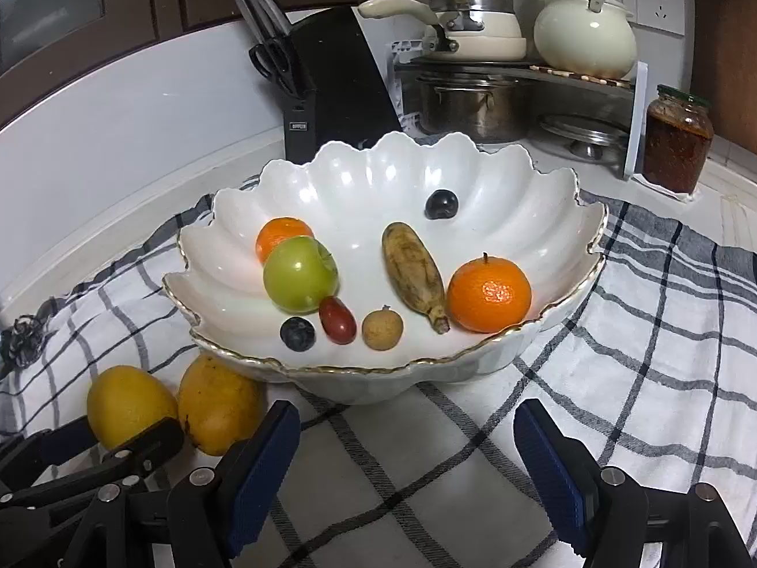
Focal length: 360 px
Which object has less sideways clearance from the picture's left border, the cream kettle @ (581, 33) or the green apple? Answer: the green apple
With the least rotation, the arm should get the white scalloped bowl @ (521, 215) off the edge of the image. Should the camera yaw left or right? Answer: left
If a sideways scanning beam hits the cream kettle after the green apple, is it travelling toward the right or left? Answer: right
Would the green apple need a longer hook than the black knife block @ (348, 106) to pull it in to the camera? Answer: no
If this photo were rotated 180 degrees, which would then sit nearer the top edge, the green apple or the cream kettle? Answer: the green apple
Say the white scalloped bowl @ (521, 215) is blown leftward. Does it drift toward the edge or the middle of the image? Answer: the middle
